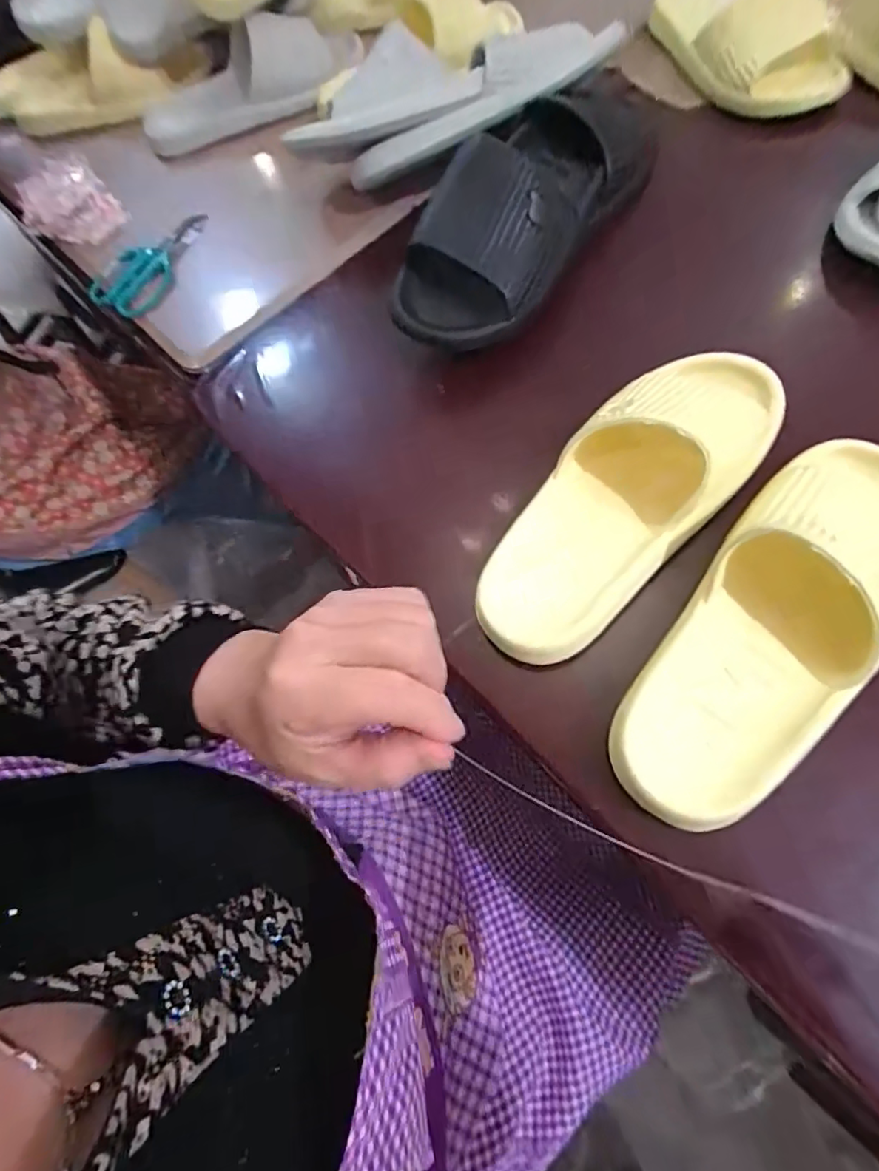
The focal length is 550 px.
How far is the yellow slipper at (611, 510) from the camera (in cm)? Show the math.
Opposite edges: (755, 360), (488, 639)
Physical size across the line of sight ≈ 25.6 cm
Apparent size = √((755 − 488)² + (639 − 360)²) = 386 px
Depth = focal length × physical size ÷ apparent size = 550 × 25.6 ÷ 386 = 36.5 cm
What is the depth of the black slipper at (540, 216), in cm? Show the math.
Opposite edges: (616, 89), (407, 333)
Physical size across the line of sight ≈ 26.5 cm
Apparent size = √((616 − 407)² + (333 − 89)²) = 321 px
Depth = focal length × physical size ÷ apparent size = 550 × 26.5 ÷ 321 = 45.4 cm
